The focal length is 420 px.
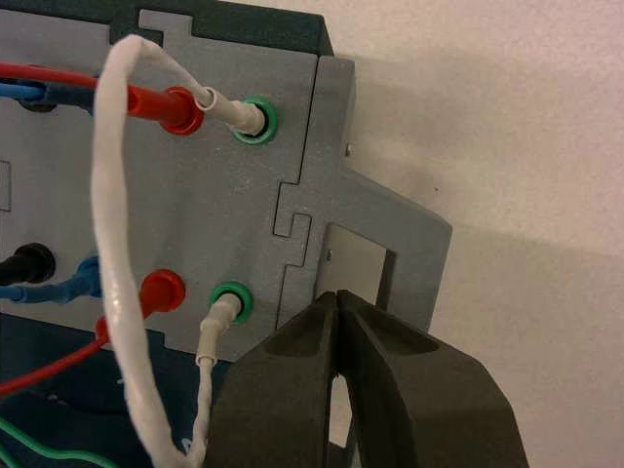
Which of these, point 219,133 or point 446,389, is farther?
point 219,133

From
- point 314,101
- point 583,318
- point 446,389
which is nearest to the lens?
point 446,389

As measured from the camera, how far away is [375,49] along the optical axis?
5.95 inches

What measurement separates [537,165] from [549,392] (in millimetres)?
89

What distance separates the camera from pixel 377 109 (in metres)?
0.155

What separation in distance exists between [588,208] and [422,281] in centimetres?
7.7

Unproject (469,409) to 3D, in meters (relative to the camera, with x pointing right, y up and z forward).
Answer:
(0.027, -0.030, 0.070)

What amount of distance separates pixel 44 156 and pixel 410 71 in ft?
0.415

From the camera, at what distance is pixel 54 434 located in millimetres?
141

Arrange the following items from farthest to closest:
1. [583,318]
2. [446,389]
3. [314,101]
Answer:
[583,318]
[314,101]
[446,389]

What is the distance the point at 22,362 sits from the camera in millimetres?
145

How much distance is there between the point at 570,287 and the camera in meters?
0.155

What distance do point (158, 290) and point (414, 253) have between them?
7.6 centimetres

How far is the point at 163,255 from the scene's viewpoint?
12.9 centimetres

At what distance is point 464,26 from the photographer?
0.479 feet

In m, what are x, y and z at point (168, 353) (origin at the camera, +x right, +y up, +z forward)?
(-0.047, -0.039, 0.135)

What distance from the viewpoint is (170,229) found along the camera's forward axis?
0.415 feet

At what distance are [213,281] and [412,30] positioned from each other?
4.43 inches

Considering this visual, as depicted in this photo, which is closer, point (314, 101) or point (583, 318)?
point (314, 101)

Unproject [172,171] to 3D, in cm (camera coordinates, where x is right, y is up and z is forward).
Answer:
(-4.1, 1.9, 12.3)

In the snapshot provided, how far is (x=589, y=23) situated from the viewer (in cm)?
14.0

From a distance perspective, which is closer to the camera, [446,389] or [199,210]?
[446,389]

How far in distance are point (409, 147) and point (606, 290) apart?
9.1 centimetres
